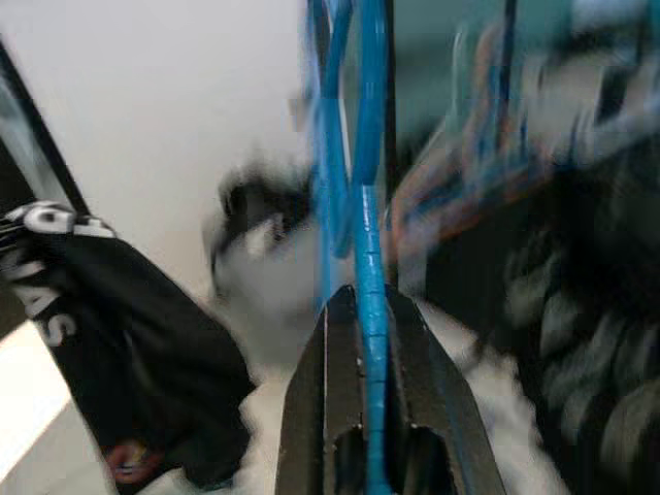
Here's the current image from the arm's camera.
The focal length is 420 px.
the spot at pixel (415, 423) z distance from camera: 6 cm
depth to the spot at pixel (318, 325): 8 cm
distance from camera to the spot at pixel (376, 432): 7 cm
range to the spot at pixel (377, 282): 9 cm
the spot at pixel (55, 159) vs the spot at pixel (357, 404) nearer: the spot at pixel (357, 404)
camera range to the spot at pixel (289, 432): 7 cm
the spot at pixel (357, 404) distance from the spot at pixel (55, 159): 117 cm
